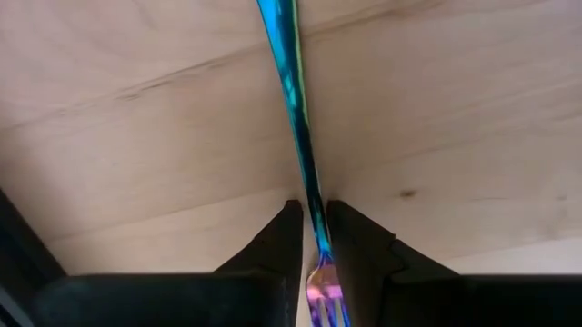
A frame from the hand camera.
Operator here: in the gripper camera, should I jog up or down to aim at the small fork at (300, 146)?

up

